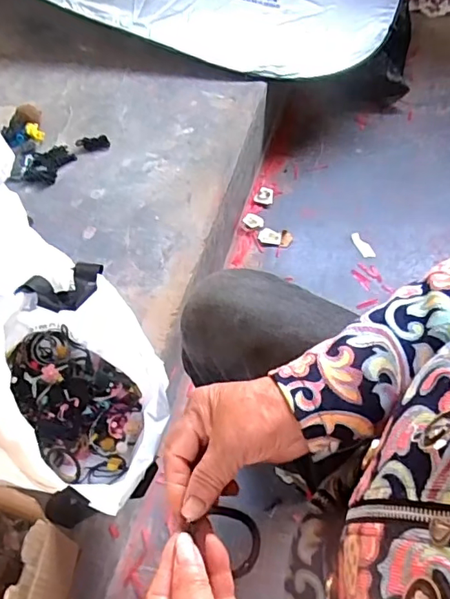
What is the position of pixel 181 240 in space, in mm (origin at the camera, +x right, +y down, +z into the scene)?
(-81, -110, 920)

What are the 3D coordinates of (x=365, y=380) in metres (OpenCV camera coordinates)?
(0.094, 0.054, 0.338)

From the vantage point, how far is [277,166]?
1325 millimetres

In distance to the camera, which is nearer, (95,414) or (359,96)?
(95,414)

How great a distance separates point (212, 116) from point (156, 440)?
79.3cm

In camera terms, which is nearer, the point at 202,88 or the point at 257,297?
the point at 257,297

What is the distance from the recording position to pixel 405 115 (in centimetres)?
141.8

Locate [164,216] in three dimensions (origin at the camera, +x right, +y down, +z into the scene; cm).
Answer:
(-11.5, -15.8, 94.5)

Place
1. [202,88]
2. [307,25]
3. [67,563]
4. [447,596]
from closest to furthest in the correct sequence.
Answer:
[447,596]
[67,563]
[202,88]
[307,25]

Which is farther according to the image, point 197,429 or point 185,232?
point 185,232

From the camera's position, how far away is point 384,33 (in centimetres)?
131.1

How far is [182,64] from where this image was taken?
1.268 meters

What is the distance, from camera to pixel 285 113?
148.2 cm

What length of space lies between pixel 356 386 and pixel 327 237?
2.867ft

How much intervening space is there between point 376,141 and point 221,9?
0.548m

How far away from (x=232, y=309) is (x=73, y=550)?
353 millimetres

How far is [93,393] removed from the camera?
712 millimetres

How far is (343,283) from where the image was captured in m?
1.097

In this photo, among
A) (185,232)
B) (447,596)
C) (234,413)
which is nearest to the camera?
(447,596)

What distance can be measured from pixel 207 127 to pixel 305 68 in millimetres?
321

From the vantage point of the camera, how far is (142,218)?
37.32 inches

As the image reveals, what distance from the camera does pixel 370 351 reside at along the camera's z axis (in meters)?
0.343

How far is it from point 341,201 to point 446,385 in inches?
40.62
